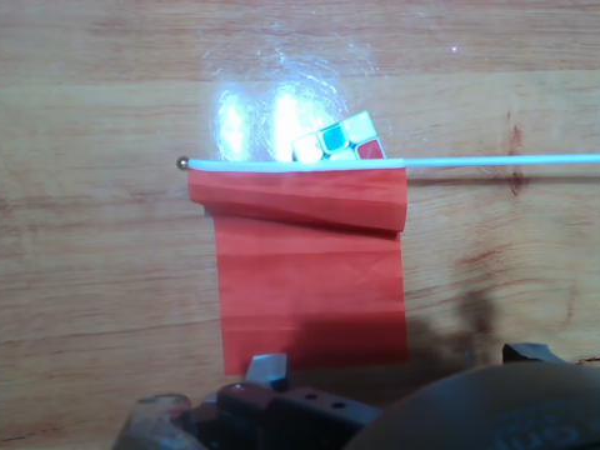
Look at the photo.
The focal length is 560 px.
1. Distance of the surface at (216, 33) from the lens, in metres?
It's 0.422 metres away.
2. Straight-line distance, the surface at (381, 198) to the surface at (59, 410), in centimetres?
28.6 centimetres or so.
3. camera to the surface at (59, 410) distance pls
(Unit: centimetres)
42.2 centimetres from the camera.
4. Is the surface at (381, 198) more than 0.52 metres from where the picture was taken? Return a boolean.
False
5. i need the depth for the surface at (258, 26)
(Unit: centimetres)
I'd say 42.2 centimetres.
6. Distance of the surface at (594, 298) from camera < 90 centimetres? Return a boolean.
True
